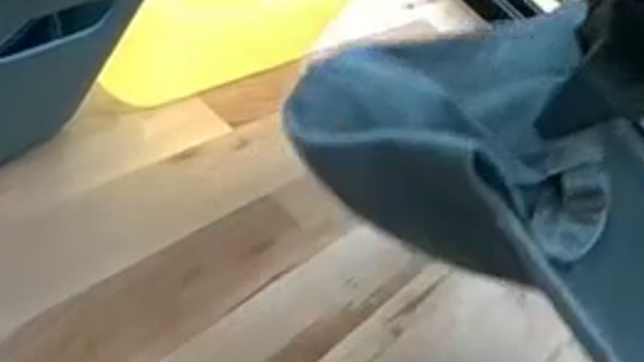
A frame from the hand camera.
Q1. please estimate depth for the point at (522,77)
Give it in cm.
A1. The depth is 41.4 cm.

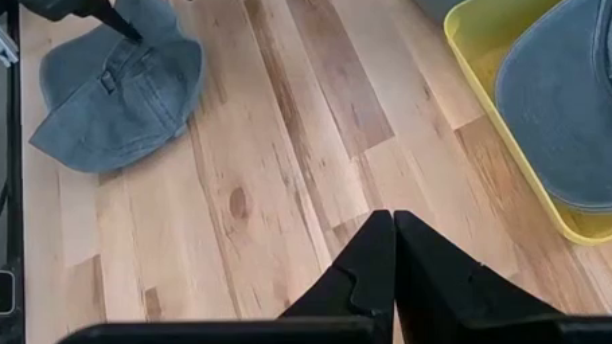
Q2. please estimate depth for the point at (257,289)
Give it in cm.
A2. The depth is 37.6 cm.

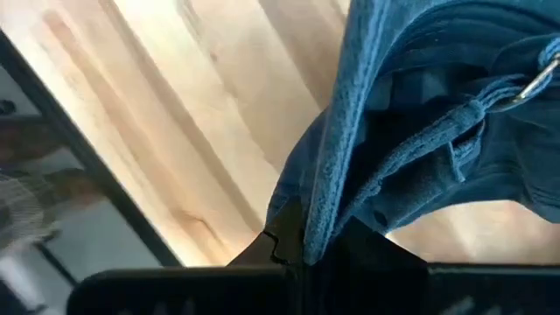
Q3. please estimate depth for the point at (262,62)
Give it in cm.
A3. The depth is 20.2 cm.

